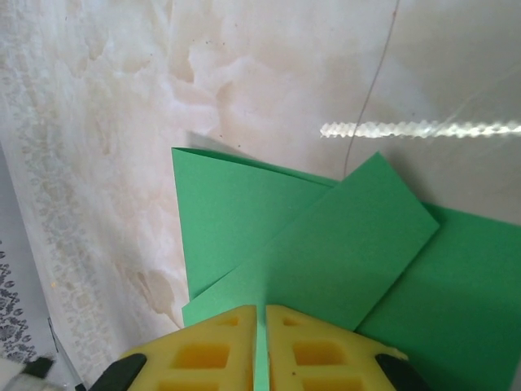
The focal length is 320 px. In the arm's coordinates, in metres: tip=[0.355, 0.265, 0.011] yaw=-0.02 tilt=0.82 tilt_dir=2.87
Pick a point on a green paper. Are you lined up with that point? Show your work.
Green paper: at (350, 246)
Going straight down, the gripper lands at: (271, 314)
Error right in the picture ≈ 0.026 m
Error up in the picture ≈ 0.032 m
Picture right, in the arm's axes = (cos(yaw), sin(yaw)) = (cos(-0.02), sin(-0.02)) = (1.000, -0.020)
Picture up, in the arm's axes = (-sin(yaw), cos(yaw)) = (0.020, 1.000)
Move = error right · picture right + error up · picture up = 0.026 · (1.000, -0.020) + 0.032 · (0.020, 1.000) = (0.027, 0.031) m
Target = tip + move = (0.355, 0.265) + (0.027, 0.031) = (0.382, 0.296) m
Length of the move = √(0.027² + 0.031²) = 0.041 m
Lined up (within 0.02 m)? 0.041 ≥ 0.02, so no
